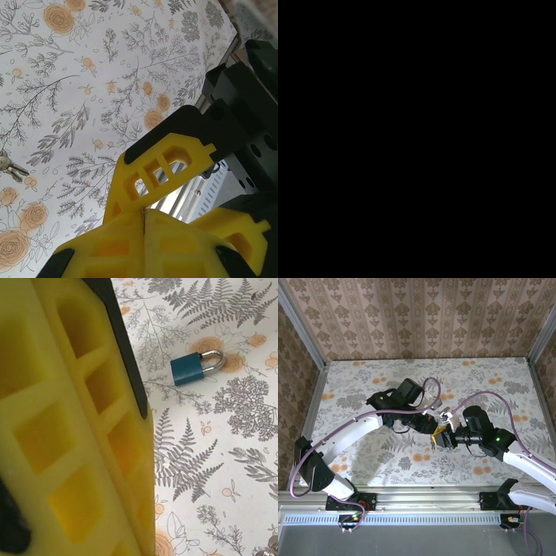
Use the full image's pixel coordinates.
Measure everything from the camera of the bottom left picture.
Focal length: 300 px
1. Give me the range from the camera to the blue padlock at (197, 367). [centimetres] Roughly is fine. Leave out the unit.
35
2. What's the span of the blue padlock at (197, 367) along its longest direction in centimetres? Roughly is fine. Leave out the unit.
6
